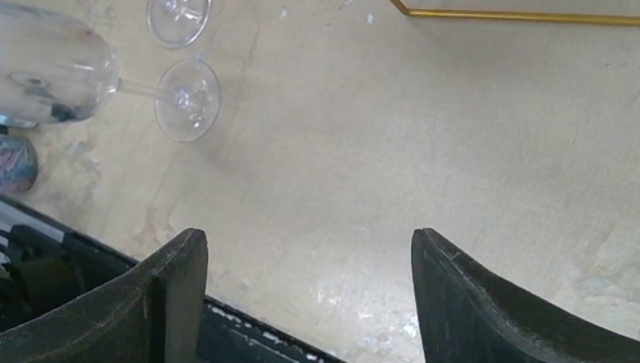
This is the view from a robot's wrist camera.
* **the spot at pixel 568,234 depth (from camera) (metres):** 0.319
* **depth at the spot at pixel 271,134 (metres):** 0.419
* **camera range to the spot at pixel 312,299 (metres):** 0.397
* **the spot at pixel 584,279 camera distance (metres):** 0.314
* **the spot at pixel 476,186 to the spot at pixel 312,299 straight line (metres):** 0.140
